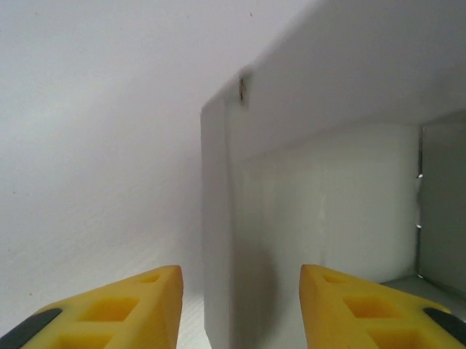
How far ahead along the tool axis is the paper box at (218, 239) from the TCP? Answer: 5 cm.
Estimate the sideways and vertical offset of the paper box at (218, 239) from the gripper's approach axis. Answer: 1 cm to the left, 3 cm down.
